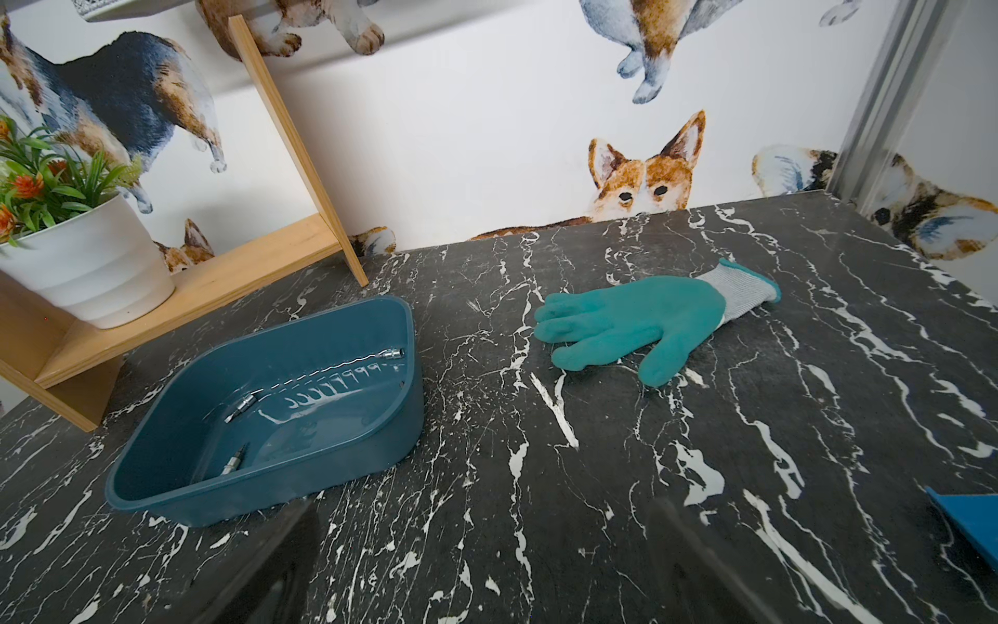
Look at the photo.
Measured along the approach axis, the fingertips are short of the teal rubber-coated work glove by 0.235 metres.
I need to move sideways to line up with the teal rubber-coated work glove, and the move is 0.174 metres to the right.
